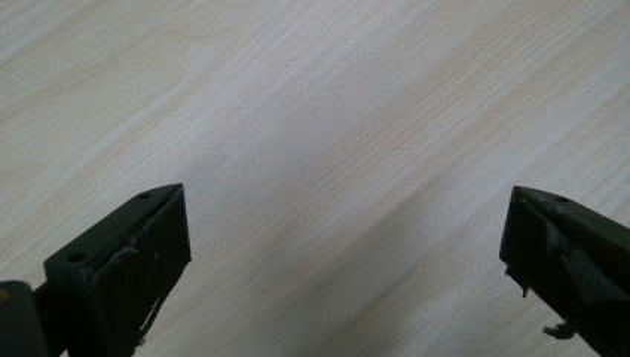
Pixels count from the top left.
Query: What depth does the camera see pixel 387,198 at? (in mm) Reply in plain English.
Result: Somewhere near 135 mm.
Query: Range to pixel 498,137? (in mm) Reply in plain English.
Result: It's about 137 mm away.
Query: What is the distance between the camera and pixel 440,133? (in mm) Reply in plain English.
Result: Roughly 138 mm.
Query: Using depth, how far is pixel 326,290 from pixel 88,158? (in mm) Reply in plain English.
Result: 118 mm
